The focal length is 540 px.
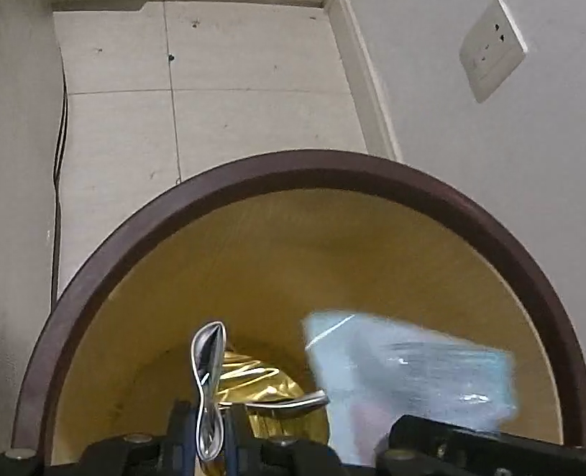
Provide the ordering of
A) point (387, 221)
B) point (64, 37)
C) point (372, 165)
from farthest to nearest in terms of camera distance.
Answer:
1. point (64, 37)
2. point (387, 221)
3. point (372, 165)

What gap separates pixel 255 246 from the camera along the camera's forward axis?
0.841 ft

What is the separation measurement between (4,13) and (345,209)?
40.8cm

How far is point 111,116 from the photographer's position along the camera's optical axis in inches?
30.41

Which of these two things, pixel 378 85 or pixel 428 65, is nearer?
pixel 428 65

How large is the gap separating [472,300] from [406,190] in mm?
74

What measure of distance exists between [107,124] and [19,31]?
0.278 metres

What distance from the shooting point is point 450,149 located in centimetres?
68.0

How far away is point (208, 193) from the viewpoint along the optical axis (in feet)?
0.644

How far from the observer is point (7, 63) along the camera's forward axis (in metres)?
0.441

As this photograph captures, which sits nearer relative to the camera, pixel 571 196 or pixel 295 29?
pixel 571 196

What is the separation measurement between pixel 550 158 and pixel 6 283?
1.750ft

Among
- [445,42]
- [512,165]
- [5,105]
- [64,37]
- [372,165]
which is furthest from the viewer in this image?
[64,37]

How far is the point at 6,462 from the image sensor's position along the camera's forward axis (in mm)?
80

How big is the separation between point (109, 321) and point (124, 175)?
1.934 ft

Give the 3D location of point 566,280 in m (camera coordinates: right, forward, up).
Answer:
(0.280, 0.494, -0.036)

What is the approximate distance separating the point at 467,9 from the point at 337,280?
18.78 inches

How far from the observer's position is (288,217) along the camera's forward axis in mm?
241

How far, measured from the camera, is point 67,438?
0.167 metres

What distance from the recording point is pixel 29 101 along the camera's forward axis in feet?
1.740

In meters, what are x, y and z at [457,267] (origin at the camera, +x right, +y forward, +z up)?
(0.081, 0.254, -0.013)

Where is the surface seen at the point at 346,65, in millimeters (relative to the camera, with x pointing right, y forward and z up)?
(102, 925, 309)

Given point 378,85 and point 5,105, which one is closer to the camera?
point 5,105
